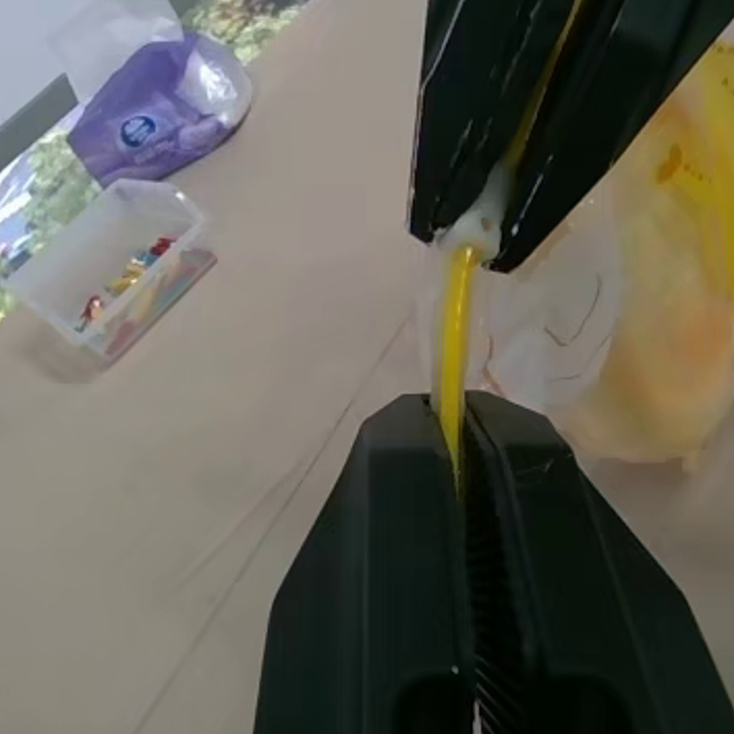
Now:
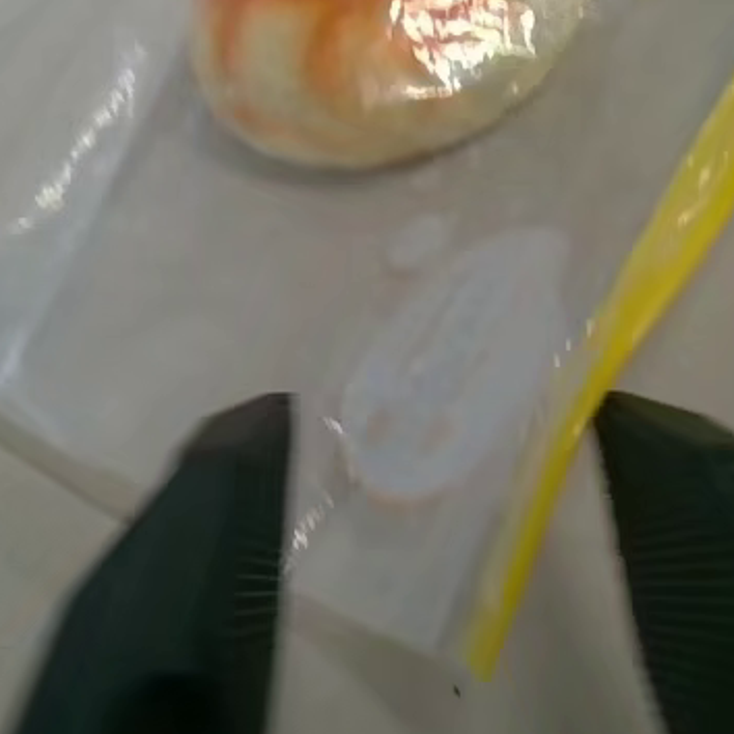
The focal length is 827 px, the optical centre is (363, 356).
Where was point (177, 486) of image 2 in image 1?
on the gripper
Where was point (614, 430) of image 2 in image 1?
on the gripper
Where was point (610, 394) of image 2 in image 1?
on the gripper
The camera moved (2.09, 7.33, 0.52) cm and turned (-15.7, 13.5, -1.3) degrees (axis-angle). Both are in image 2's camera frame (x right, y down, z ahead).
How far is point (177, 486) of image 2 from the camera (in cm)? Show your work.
In image 1: it moves with the camera, so can't triangulate
Estimated depth ≈ 7.7 cm
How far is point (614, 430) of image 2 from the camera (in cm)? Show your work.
In image 1: it moves with the camera, so can't triangulate
Estimated depth ≈ 9.6 cm
